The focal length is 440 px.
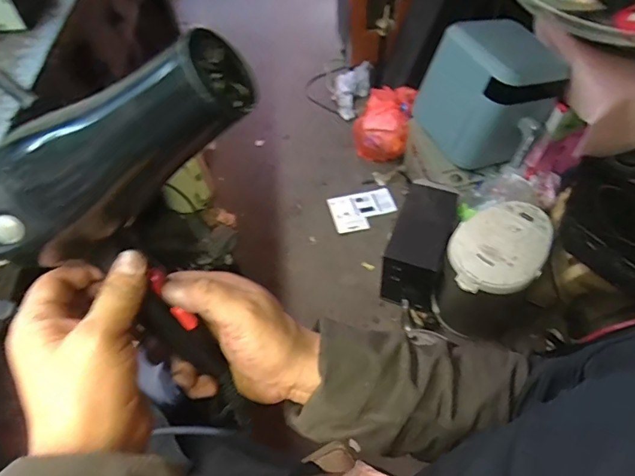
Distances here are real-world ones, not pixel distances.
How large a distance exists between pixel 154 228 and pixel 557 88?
48.17 inches

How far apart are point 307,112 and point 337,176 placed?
36.3 cm

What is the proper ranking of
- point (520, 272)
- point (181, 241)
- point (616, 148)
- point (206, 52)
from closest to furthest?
point (206, 52) < point (520, 272) < point (616, 148) < point (181, 241)

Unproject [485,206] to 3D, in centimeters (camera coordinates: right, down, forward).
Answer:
(44.3, -8.3, 115.2)

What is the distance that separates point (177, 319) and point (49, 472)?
12.1 centimetres

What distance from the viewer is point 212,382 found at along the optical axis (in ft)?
1.136

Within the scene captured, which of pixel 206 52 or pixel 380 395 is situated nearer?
pixel 206 52

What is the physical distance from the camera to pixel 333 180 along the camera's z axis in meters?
1.609

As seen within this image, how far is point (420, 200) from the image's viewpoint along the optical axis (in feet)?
3.997

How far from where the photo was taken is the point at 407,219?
1182mm

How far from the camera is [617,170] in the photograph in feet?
3.855

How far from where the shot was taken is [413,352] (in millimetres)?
369

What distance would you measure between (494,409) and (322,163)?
4.411 ft

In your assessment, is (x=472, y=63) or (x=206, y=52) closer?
(x=206, y=52)

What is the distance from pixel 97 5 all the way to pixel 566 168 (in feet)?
4.296

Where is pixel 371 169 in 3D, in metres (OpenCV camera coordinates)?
(0.202, -0.253, 1.628)

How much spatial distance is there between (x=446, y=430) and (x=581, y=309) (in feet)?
3.312

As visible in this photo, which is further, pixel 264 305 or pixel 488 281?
pixel 488 281

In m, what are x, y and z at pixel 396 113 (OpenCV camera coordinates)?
(0.274, -0.431, 1.522)

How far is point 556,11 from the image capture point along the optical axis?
1.041 meters

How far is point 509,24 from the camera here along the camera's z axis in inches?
53.69

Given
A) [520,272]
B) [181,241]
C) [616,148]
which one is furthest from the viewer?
[181,241]

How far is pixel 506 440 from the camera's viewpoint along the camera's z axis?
10.59 inches
